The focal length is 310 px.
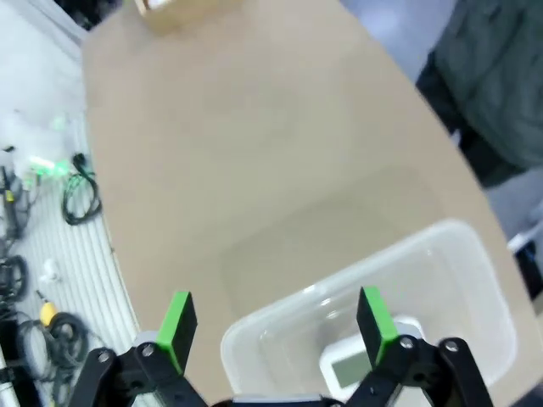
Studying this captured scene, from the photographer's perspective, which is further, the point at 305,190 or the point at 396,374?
the point at 305,190

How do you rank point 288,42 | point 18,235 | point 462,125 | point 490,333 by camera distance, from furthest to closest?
point 18,235, point 462,125, point 288,42, point 490,333

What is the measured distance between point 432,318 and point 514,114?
1.238ft

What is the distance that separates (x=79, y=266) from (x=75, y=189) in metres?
0.212

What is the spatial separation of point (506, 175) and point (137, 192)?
2.677 feet

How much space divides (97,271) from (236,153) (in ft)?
1.552

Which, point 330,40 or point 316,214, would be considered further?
point 330,40

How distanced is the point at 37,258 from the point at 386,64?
101.3 cm

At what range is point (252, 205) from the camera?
47.3 cm

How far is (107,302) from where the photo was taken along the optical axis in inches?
25.29

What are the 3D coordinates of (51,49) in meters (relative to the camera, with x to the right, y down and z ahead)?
(-1.270, -0.920, 1.265)

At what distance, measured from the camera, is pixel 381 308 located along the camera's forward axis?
11.9cm

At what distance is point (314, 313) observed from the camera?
16.68 inches

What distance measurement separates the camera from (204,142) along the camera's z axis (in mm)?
514

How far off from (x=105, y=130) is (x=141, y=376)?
61.9 cm

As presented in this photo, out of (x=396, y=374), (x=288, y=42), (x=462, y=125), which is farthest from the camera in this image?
(x=462, y=125)

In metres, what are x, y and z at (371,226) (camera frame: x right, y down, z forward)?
(0.142, 0.024, 0.429)

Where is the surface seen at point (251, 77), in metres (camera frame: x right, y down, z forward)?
(-0.038, -0.239, 0.522)

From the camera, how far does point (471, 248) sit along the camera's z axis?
30.2cm

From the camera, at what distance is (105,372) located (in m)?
0.082

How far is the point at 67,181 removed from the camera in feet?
2.324

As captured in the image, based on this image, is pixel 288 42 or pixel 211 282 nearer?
pixel 211 282

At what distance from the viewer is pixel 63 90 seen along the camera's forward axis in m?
1.564
